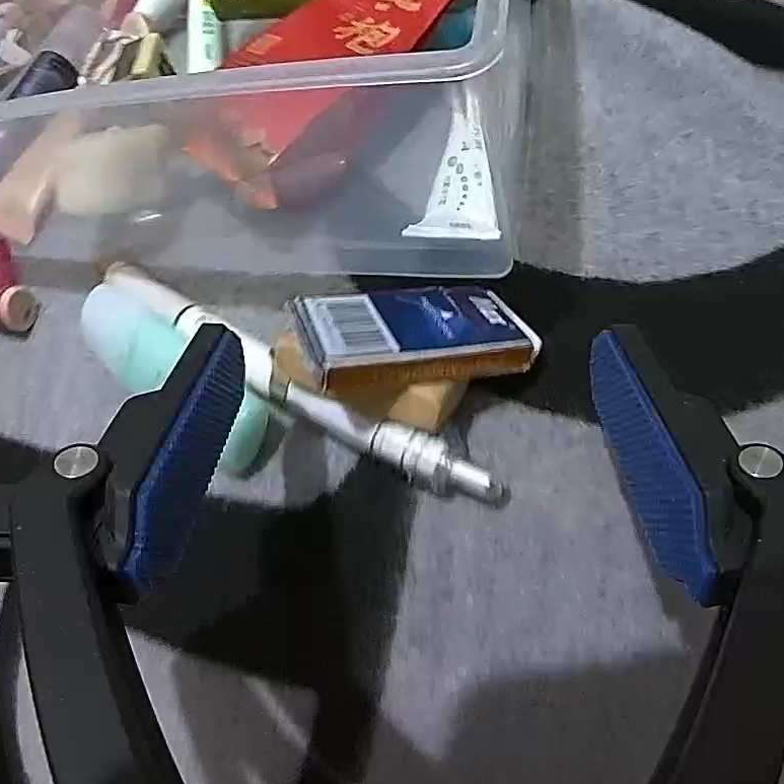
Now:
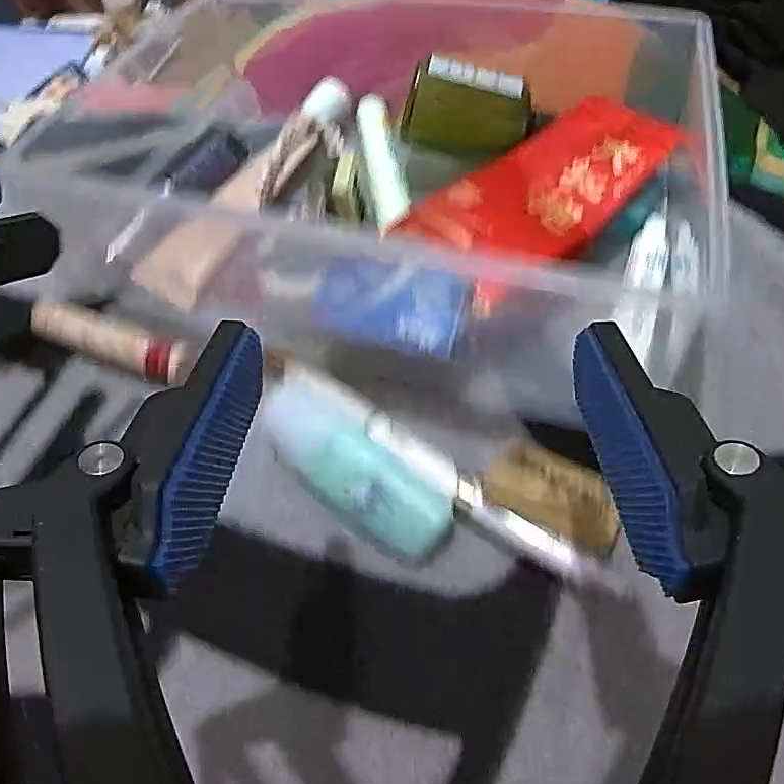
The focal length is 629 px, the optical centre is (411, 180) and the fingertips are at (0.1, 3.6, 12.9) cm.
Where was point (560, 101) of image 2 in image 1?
out of view
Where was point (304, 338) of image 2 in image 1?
[124, 236]
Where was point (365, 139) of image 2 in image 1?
[189, 24]
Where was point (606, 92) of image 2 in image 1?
out of view
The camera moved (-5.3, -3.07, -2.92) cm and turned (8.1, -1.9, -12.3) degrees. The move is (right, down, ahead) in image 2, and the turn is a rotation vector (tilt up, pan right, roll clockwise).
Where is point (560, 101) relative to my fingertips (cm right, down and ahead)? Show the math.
In image 1: out of view, so can't triangulate
Depth by eye ≈ 28.6 cm
Right of the camera ≈ 6.9 cm
Down from the camera ≈ -3.7 cm
From the fingertips = (right, down, depth) − fingertips = (6.9, -3.7, 28.6) − (0.1, 3.6, 12.9) = (6.8, -7.3, 15.7) cm
Between the fingers? no
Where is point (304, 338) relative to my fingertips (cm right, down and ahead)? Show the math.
In image 1: (124, 236)
Lens distortion: too large to triangulate
Depth by eye ≈ 20.7 cm
Right of the camera ≈ -3.6 cm
Down from the camera ≈ 5.4 cm
From the fingertips = (right, down, depth) − fingertips = (-3.6, 5.4, 20.7) − (0.1, 3.6, 12.9) = (-3.7, 1.8, 7.8) cm
Between the fingers? no
